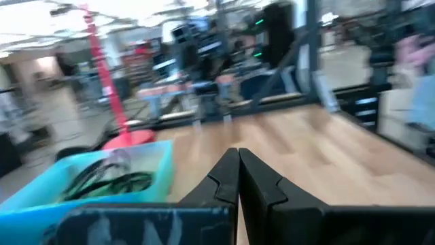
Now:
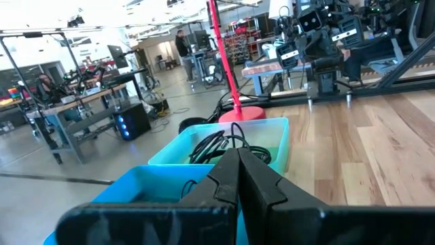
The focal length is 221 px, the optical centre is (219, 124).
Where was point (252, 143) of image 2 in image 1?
[137, 168]
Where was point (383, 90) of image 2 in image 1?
[252, 110]
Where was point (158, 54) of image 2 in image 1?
[37, 70]
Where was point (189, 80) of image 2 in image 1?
[78, 102]
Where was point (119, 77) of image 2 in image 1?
out of view
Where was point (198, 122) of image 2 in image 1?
[76, 151]
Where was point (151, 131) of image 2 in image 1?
[26, 165]
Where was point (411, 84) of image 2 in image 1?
[271, 105]
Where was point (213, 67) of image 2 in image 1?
[110, 87]
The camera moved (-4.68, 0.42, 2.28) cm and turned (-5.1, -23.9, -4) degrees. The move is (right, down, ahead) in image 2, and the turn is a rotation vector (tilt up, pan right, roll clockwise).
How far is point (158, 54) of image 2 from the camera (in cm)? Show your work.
Match in image 1: (37, 70)
Lens distortion: small
Without the rotation = (37, 70) rotated by (5.1, 23.9, 4) degrees = (159, 54)
Shift in x = 159 - 158 = 1 px, too small to triangulate
Depth: about 548.6 cm
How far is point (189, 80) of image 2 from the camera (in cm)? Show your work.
Match in image 1: (78, 102)
Lens distortion: small
Without the rotation = (78, 102) rotated by (5.1, 23.9, 4) degrees = (187, 81)
Shift in x = 187 - 189 = -2 px, too small to triangulate
Depth: about 597.1 cm
